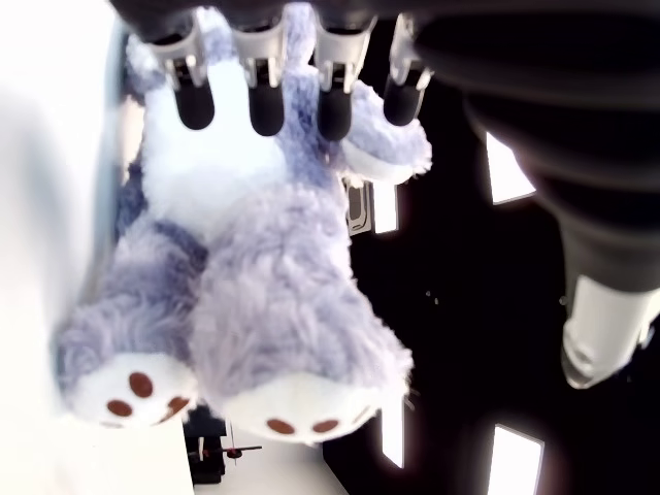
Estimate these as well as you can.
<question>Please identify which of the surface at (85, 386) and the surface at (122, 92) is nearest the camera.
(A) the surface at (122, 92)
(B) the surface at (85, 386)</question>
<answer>(B)</answer>
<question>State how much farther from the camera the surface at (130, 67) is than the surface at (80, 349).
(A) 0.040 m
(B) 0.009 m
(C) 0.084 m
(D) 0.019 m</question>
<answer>(C)</answer>
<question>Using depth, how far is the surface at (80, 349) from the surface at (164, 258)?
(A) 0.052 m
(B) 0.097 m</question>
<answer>(A)</answer>
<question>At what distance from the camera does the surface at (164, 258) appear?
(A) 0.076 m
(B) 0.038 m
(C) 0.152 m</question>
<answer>(C)</answer>
